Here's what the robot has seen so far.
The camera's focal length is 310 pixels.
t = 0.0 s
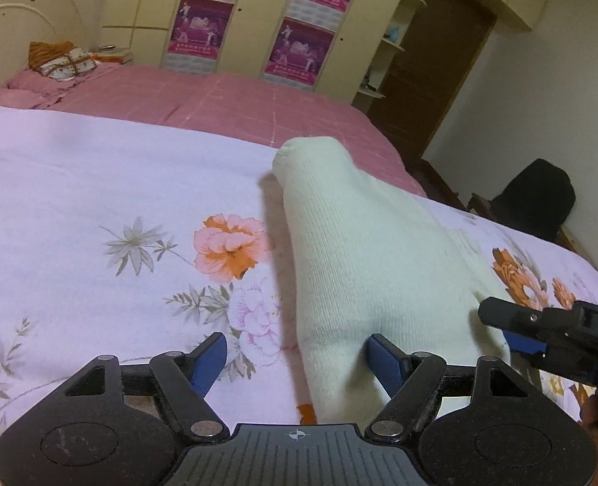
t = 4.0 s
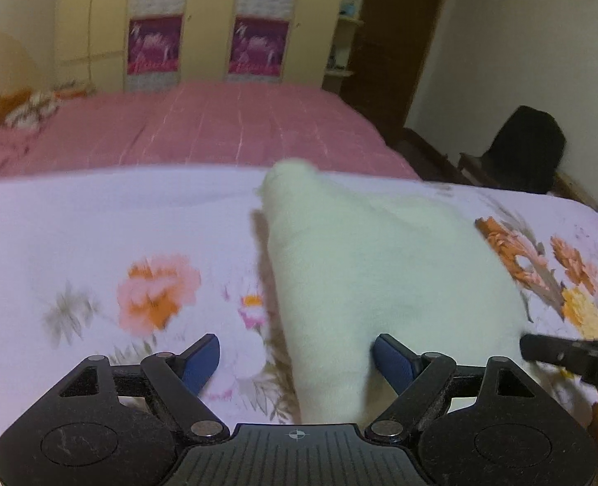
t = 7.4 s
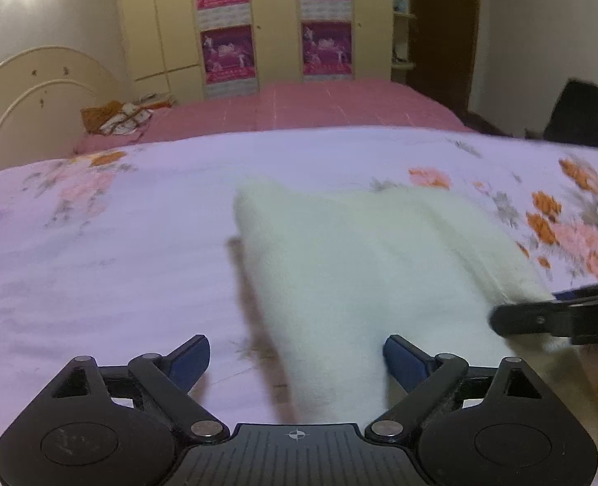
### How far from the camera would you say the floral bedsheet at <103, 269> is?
0.23 metres

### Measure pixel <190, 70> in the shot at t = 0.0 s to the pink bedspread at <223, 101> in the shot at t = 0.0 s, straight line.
1.08 metres

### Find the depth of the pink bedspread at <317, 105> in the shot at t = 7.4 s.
1.40 metres

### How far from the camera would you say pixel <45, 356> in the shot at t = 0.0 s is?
0.13 metres

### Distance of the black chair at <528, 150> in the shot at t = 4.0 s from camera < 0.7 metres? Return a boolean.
false

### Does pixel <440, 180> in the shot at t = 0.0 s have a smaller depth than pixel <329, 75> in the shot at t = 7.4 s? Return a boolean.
false

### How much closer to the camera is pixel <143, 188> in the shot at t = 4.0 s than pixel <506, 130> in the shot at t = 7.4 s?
2.19 metres

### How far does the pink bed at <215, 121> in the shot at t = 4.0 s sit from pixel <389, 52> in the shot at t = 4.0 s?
2.24 metres

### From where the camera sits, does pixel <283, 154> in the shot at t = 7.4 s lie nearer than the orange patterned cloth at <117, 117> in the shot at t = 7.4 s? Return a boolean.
true

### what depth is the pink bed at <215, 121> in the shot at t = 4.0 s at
1.11 metres

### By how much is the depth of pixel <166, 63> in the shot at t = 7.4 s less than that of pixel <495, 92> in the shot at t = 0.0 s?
0.36 metres

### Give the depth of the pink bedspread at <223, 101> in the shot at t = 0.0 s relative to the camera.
1.18 metres

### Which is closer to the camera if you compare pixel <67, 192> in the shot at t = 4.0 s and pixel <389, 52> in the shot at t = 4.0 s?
pixel <67, 192> in the shot at t = 4.0 s

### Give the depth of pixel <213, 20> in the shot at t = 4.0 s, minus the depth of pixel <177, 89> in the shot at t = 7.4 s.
-0.42 metres

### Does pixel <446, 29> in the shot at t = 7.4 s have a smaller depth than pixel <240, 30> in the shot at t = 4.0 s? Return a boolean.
false

